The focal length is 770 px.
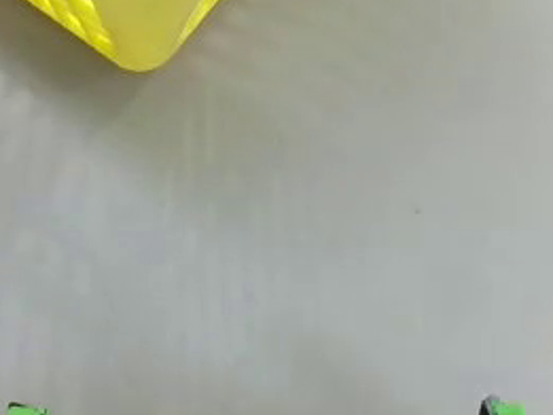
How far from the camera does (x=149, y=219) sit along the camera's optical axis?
25.4 centimetres

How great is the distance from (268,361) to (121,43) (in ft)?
0.371

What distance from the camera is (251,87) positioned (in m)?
0.267

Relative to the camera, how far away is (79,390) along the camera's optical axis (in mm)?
242

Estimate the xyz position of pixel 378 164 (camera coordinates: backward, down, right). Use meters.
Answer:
(-0.270, -0.015, 0.036)

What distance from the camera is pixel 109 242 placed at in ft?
0.823

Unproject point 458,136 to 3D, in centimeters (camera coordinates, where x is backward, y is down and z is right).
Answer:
(-27.6, -2.6, 6.7)

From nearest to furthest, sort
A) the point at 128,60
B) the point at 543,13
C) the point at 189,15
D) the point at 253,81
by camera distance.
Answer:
the point at 189,15 < the point at 128,60 < the point at 253,81 < the point at 543,13

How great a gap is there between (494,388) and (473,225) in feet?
0.195

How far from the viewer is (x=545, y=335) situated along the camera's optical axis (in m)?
0.270

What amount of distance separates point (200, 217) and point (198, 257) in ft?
0.045

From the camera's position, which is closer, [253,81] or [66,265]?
[66,265]

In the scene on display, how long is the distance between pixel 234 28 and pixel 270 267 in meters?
0.086

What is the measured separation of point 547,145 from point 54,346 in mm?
194

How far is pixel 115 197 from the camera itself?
9.98 inches

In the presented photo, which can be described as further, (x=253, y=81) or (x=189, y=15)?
(x=253, y=81)

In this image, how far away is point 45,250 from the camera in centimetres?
24.7

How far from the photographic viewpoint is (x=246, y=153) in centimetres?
26.3

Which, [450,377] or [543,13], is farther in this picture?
[543,13]

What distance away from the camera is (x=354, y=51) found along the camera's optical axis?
0.275m

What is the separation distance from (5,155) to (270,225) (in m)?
0.093

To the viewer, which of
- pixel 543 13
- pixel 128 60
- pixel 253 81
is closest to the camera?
pixel 128 60

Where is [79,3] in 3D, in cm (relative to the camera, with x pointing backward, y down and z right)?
(-20.0, -5.5, -5.4)
